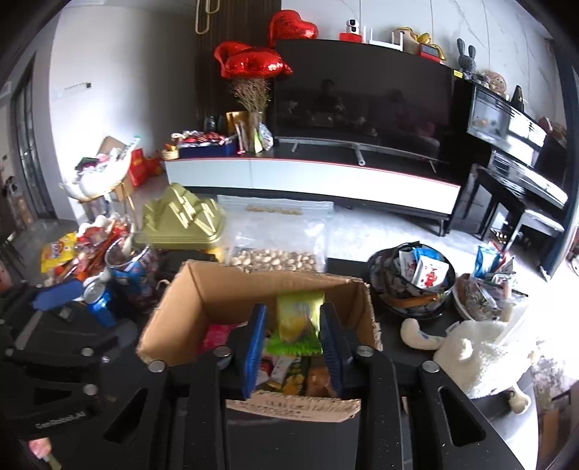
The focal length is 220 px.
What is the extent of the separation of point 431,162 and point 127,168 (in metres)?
1.631

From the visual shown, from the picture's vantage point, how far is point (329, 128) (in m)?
1.274

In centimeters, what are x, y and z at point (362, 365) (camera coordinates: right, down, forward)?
(2.6, 4.3, 7.1)

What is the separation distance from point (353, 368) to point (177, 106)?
3465 millimetres

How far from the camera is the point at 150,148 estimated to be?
82.96 inches

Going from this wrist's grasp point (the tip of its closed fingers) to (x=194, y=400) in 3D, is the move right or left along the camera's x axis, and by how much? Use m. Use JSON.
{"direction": "left", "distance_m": 0.031}

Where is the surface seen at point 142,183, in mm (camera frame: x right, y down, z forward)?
(-1645, -721, 1960)

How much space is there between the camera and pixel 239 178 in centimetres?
127.9

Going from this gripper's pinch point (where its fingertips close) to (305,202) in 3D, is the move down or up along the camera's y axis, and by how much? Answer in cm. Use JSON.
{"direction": "up", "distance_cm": 11.1}

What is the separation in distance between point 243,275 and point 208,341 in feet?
0.411

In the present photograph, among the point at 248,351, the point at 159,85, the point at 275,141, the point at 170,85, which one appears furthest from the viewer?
the point at 170,85

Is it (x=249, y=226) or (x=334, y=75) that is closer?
(x=249, y=226)

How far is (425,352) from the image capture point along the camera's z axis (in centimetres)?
31.3

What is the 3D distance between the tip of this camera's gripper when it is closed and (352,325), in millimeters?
178

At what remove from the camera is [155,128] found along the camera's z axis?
209.1 centimetres

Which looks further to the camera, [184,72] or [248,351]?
[184,72]

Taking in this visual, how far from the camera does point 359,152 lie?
1251mm

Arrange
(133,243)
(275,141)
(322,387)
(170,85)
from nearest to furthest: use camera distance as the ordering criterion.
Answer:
(322,387), (133,243), (275,141), (170,85)

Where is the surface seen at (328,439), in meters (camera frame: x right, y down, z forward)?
(0.047, 0.258, 0.218)

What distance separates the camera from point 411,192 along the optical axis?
1.148 meters

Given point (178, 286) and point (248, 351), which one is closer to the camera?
point (248, 351)

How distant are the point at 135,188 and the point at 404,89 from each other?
99.72 inches

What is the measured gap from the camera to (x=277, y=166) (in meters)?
1.196

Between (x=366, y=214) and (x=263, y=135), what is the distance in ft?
2.796

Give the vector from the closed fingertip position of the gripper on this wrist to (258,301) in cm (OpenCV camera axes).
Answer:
(-4.8, 3.5, 16.8)

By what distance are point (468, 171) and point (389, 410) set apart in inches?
58.68

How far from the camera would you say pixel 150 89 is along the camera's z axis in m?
1.727
